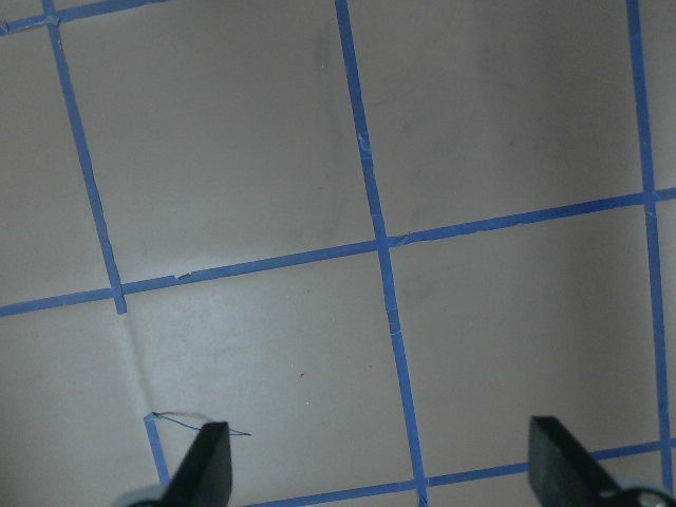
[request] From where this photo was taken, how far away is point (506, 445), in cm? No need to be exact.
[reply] 47 centimeters
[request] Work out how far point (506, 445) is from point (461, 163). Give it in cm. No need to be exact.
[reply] 27 centimeters
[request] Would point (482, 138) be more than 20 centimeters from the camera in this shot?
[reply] yes
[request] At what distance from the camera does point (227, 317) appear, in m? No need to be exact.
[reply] 0.45 meters
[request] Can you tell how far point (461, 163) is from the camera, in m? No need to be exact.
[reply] 0.43 meters
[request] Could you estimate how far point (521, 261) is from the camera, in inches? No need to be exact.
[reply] 17 inches
